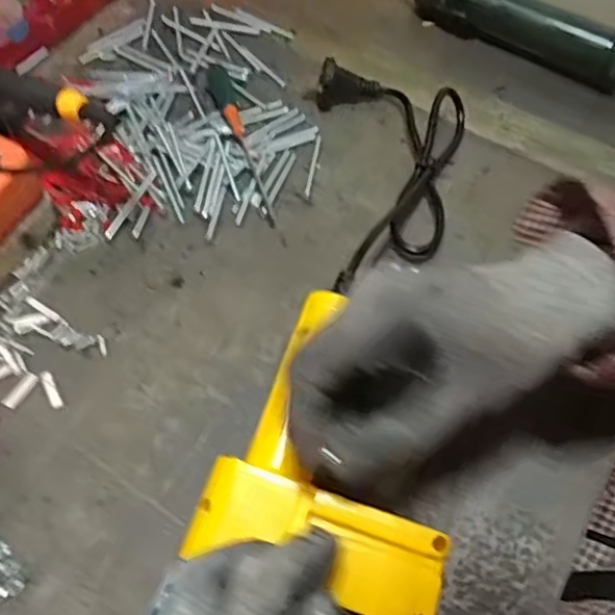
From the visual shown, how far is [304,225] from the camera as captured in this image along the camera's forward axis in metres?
0.428

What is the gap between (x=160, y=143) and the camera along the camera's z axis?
447 mm

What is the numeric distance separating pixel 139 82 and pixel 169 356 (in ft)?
0.743

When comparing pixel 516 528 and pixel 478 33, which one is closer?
pixel 516 528

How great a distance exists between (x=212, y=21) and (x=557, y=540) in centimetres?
45.4

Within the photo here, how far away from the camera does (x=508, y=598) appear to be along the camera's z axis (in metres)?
0.317

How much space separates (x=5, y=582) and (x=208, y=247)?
0.708 feet

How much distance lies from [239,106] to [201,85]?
36 mm

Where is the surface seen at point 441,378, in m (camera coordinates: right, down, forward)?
(0.053, 0.028, 0.249)

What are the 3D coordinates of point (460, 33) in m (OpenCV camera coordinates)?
(0.130, -0.232, 0.517)

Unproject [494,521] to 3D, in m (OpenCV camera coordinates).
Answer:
(0.099, 0.113, 0.336)

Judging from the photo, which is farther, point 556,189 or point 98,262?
point 98,262

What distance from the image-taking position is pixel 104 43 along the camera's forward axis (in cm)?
50.5

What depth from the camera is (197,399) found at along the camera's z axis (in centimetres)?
36.7

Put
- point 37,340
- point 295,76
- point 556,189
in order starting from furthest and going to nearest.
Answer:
point 295,76 > point 37,340 > point 556,189

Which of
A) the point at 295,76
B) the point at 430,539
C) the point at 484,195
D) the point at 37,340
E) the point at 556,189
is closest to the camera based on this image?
the point at 430,539

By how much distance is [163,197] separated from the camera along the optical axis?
42.5 cm

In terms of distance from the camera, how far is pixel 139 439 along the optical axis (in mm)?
355

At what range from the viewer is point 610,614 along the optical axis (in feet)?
1.304

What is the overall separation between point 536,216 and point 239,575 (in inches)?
8.97

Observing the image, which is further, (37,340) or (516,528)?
(37,340)

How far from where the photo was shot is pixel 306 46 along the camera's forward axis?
514 mm

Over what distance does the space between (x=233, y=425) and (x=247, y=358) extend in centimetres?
4.2
